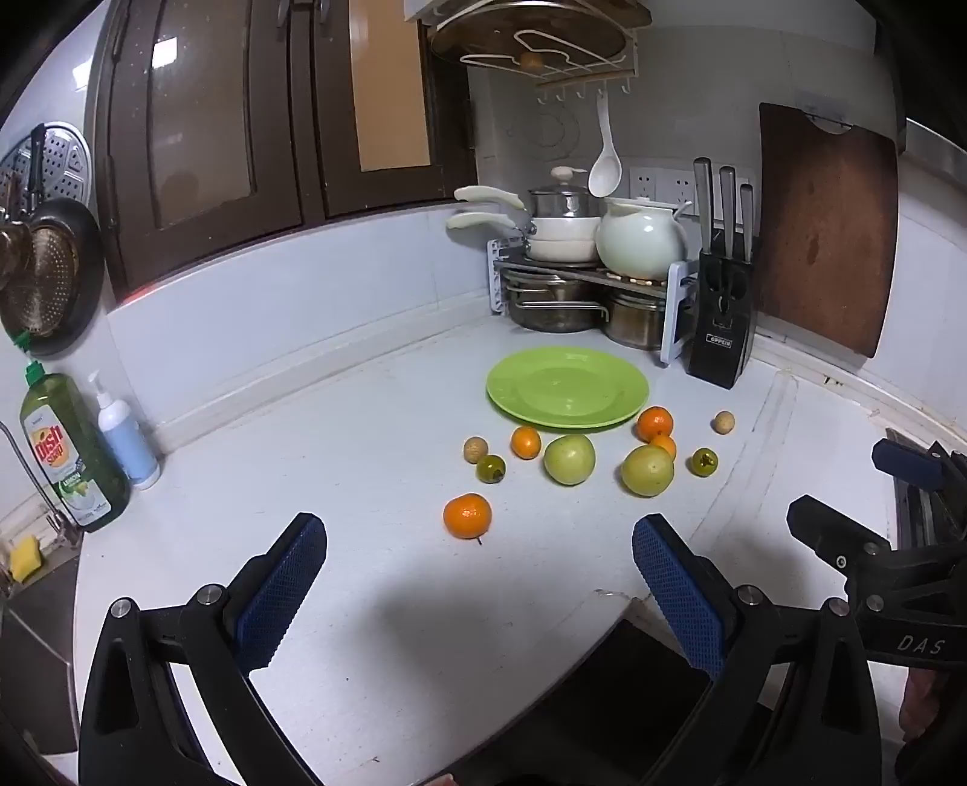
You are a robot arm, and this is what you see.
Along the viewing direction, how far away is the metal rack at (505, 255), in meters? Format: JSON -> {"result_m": 0.72}
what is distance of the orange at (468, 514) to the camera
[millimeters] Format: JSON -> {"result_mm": 294}
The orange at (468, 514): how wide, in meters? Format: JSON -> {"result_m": 0.04}
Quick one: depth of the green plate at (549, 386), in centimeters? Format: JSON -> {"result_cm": 51}
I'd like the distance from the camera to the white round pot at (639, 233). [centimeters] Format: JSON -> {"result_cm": 47}
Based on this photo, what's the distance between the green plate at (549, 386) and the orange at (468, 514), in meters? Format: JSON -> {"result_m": 0.27}
